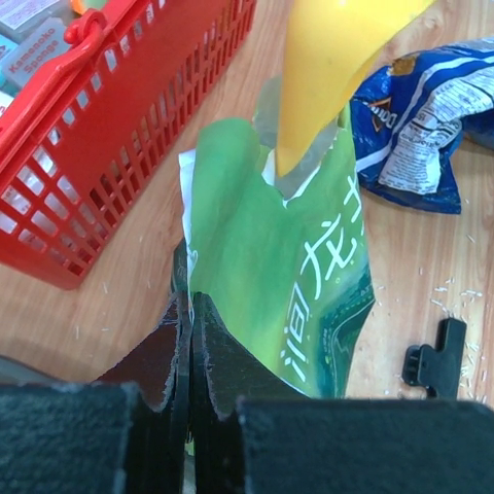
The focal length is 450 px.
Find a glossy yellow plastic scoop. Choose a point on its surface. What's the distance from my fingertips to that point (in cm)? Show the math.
Where the fingertips would meet: pixel (191, 303), depth ≈ 14.9 cm
Glossy yellow plastic scoop: pixel (340, 30), depth ≈ 16.6 cm
Forward = object depth - fingertip depth = 16.6 - 14.9 = 1.7 cm
Right of the fingertips ≈ 5.6 cm
Down from the fingertips ≈ -10.0 cm
Distance = sqrt(forward^2 + right^2 + down^2) = sqrt(1.7^2 + 5.6^2 + (-10.0)^2) = 11.6 cm
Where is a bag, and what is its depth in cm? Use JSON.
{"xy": [276, 247], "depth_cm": 20.7}
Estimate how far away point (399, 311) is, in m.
0.411
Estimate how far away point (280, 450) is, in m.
0.031
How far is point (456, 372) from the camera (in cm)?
38.1
